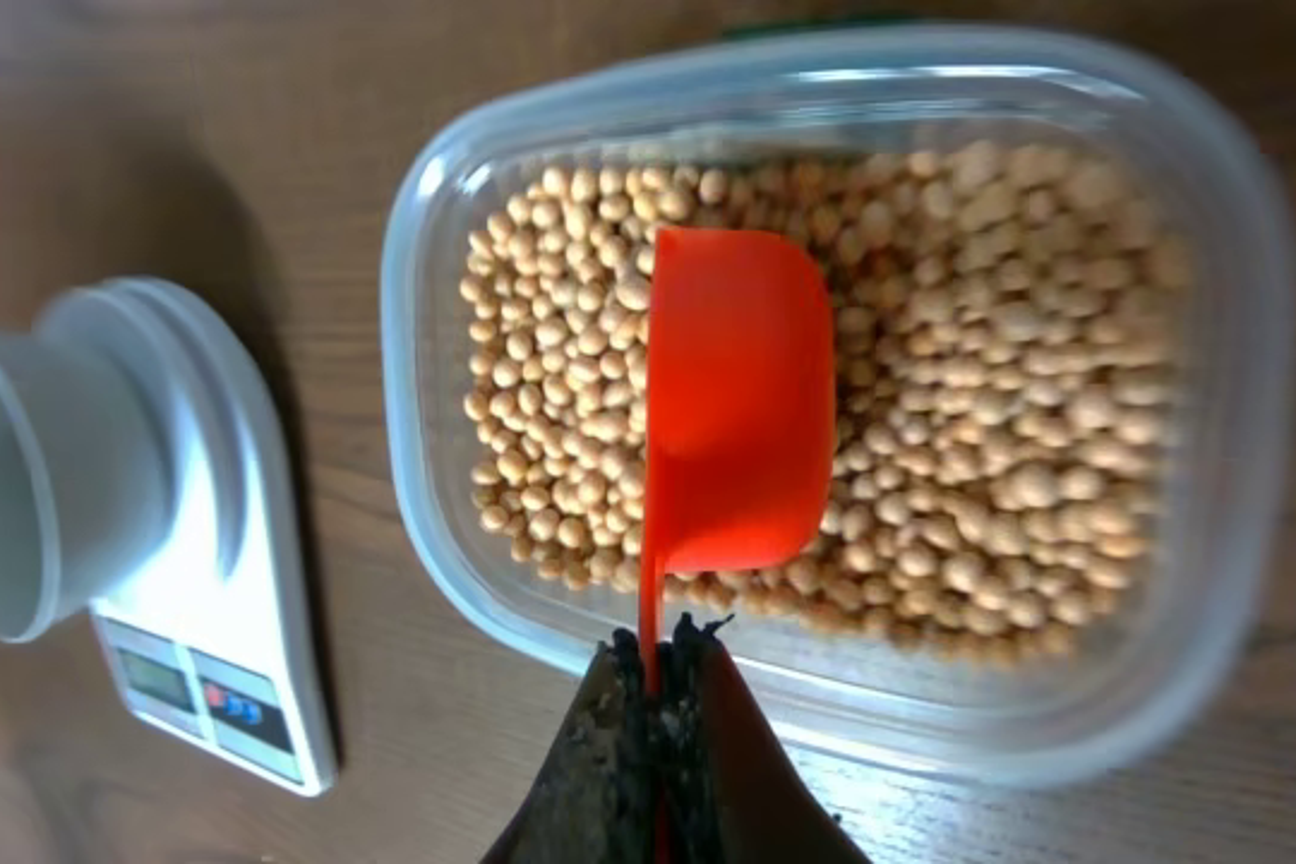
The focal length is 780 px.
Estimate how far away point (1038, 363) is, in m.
0.129
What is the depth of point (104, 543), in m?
0.271
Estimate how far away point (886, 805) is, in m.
0.213
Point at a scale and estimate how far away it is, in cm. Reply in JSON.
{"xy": [200, 620], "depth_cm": 33.7}
